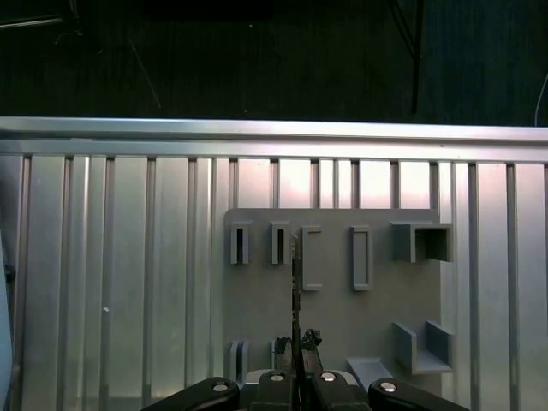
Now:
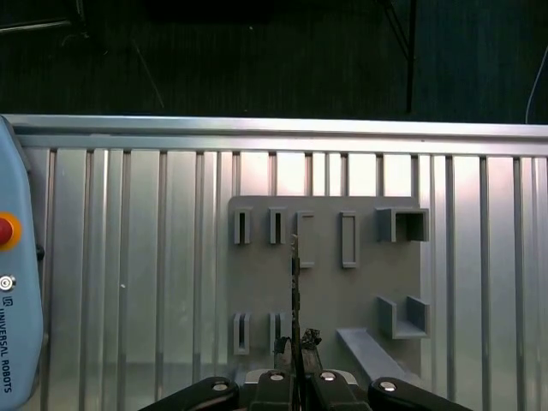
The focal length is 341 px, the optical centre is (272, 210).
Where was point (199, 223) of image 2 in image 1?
[192, 239]
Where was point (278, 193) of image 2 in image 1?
[281, 205]
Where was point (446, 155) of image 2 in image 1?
[469, 162]
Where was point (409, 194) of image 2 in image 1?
[428, 207]
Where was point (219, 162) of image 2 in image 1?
[214, 170]
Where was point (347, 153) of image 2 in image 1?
[358, 160]
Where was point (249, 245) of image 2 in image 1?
[248, 265]
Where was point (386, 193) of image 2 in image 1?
[402, 206]
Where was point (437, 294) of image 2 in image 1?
[459, 319]
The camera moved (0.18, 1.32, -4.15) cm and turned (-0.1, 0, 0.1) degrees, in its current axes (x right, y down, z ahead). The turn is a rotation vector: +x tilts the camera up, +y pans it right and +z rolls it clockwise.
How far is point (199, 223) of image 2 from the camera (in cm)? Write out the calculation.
Same point in image 1: (192, 239)
Lens distortion: small
Corrected for the turn = (192, 239) rotated by (0.1, 0, -0.1) degrees = (192, 239)
Shift in y = 239 - 223 = 16 px
Pixels from centre = 239 - 210 = 29 px
Depth = (focal length * move down - pixels from centre * move ahead) / shift = (341 * 1.32 - 29 * (-4.15)) / 16 = (450.12 - (-120.35)) / 16 = 570.47 / 16 = 35.7 cm
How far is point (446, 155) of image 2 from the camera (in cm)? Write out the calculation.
Same point in image 1: (469, 162)
Lens distortion: small
Corrected for the turn = (469, 162) rotated by (0.1, 0, -0.1) degrees = (469, 161)
Shift in x = 469 - 446 = 23 px
Pixels from centre = 469 - 272 = 197 px
Depth = (focal length * move right - pixels from centre * move ahead) / shift = (341 * 0.18 - 197 * (-4.15)) / 23 = (61.38 - (-817.55)) / 23 = 878.93 / 23 = 38.2 cm
